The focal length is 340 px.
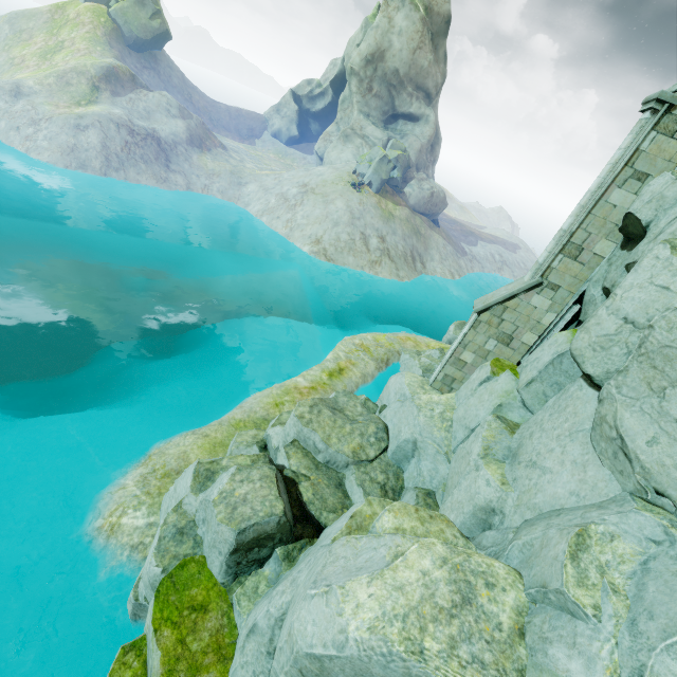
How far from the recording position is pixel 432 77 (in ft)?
146

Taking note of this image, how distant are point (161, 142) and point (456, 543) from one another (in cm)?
4522

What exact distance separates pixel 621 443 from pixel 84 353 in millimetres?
29580

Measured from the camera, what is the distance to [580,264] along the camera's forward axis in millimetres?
9906

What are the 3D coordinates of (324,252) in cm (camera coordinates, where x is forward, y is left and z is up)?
(3538, 149, 901)

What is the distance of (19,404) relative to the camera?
1617cm

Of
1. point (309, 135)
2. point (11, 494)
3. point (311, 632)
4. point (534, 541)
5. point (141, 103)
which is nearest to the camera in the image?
point (311, 632)

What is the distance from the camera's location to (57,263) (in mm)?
27938

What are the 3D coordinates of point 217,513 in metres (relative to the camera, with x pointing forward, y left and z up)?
(7.89, 2.82, -4.08)

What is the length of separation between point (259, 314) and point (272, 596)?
999 inches

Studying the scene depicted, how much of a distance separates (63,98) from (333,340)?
122ft

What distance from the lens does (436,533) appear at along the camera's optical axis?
637cm

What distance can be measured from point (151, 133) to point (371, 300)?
29.6 m

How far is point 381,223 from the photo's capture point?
39.2m

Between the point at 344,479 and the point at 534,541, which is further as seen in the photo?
the point at 344,479

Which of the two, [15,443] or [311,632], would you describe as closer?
[311,632]

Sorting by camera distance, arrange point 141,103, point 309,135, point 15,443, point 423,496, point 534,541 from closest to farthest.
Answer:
1. point 534,541
2. point 423,496
3. point 15,443
4. point 141,103
5. point 309,135

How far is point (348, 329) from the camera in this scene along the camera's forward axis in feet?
99.2

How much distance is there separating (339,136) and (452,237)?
22.4 m

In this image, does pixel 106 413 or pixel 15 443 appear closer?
pixel 15 443

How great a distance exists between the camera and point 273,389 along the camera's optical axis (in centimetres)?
1745

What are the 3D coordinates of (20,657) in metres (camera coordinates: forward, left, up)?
(8.50, 7.98, -8.01)

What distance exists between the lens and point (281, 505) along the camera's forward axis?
8047 mm
